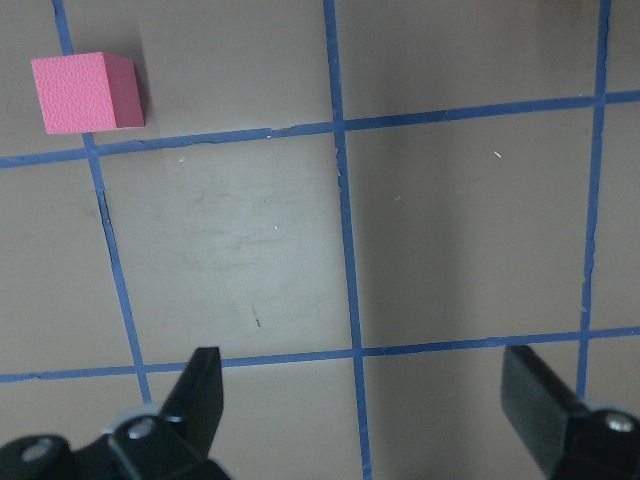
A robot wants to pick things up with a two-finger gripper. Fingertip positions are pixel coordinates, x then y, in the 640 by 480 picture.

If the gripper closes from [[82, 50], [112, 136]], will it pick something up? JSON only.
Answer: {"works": true}

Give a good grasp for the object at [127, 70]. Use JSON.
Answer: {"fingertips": [[80, 45], [105, 142]]}

